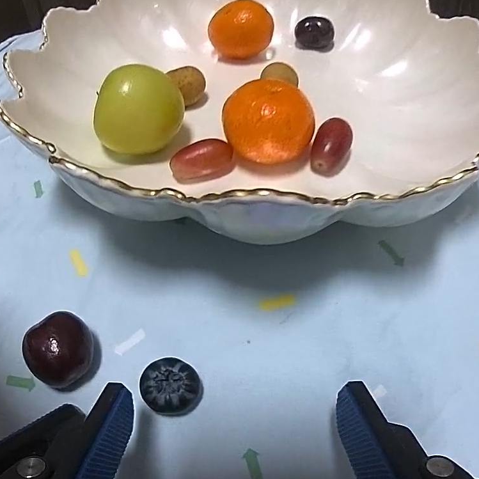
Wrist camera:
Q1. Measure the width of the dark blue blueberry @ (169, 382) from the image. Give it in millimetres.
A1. About 22 millimetres.

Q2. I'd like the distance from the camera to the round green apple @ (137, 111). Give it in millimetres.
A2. About 166 millimetres.

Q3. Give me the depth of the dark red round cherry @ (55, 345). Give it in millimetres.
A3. About 134 millimetres.

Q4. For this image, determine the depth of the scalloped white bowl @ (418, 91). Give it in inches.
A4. About 8.3 inches.

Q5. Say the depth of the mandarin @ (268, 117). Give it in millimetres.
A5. About 167 millimetres.

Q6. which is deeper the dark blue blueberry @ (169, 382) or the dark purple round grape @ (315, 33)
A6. The dark purple round grape.

